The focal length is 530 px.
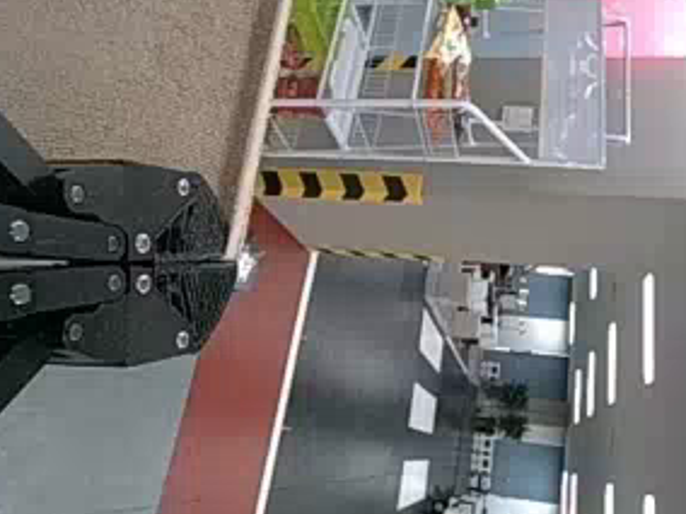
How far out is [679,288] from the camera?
4658mm

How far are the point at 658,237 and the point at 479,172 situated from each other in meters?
0.84

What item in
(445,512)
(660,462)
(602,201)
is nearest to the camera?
(602,201)

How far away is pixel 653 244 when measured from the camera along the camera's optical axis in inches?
85.77

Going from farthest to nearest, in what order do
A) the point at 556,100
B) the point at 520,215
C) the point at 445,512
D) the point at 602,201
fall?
1. the point at 445,512
2. the point at 520,215
3. the point at 602,201
4. the point at 556,100

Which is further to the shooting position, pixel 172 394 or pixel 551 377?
pixel 551 377

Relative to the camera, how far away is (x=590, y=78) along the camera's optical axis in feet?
5.25

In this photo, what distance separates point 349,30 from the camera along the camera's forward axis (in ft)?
6.31

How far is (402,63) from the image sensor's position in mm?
2394

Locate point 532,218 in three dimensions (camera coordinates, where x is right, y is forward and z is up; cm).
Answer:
(81.9, 218.2, 16.8)

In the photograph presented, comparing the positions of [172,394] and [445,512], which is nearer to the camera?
[172,394]

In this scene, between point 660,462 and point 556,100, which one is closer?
point 556,100

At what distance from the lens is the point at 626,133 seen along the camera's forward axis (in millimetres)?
1736

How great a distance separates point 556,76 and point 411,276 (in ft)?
13.91

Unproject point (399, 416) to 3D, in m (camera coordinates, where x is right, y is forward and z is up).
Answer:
(0.625, 5.645, -1.732)

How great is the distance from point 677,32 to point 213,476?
276.5 centimetres

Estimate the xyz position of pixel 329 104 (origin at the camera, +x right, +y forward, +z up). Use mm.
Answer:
(-33, 1481, 424)

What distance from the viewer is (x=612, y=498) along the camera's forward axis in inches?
265.63

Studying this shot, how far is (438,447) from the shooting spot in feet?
26.76

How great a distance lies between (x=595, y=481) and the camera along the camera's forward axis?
25.787ft

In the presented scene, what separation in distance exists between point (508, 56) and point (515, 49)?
43 mm

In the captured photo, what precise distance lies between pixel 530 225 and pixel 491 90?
617 millimetres

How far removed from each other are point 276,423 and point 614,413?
6.10m
